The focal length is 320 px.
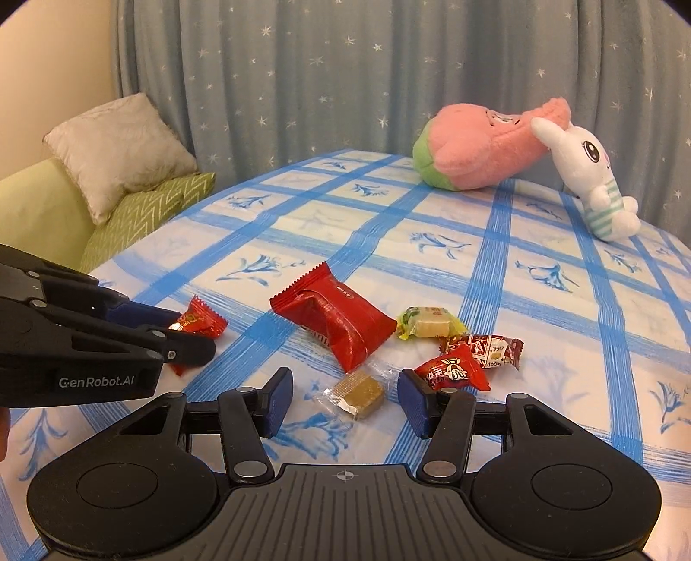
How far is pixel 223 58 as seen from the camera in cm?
70.6

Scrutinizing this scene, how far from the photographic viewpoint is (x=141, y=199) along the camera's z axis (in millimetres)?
686

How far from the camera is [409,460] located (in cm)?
13.0

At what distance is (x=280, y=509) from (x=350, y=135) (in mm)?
756

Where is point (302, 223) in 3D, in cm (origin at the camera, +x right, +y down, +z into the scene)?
(-4.3, -7.6, 32.1)

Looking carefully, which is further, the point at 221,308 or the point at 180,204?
the point at 180,204

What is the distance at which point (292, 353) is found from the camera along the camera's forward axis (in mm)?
184

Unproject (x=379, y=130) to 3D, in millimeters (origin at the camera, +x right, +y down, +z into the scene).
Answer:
(77, -364, 631)

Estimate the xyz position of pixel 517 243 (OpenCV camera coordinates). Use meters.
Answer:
(0.177, -0.056, 0.294)

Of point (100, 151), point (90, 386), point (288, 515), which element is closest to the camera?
point (288, 515)

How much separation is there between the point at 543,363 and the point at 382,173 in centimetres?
39.6

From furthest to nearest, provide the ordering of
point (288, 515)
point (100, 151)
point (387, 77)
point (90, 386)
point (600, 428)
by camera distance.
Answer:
point (100, 151)
point (387, 77)
point (600, 428)
point (90, 386)
point (288, 515)

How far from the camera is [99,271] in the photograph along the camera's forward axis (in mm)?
253

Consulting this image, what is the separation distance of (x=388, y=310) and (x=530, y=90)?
0.521 m

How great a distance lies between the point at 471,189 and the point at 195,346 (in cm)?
42.0

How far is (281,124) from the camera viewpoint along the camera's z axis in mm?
732

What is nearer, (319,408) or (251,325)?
(319,408)

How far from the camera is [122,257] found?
27.6 cm

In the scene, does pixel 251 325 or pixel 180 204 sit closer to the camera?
pixel 251 325

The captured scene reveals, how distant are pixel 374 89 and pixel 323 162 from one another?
23.1cm

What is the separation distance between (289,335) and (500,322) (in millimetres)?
139

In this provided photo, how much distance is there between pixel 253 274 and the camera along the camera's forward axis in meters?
0.251

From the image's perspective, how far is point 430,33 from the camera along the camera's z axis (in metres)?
0.463
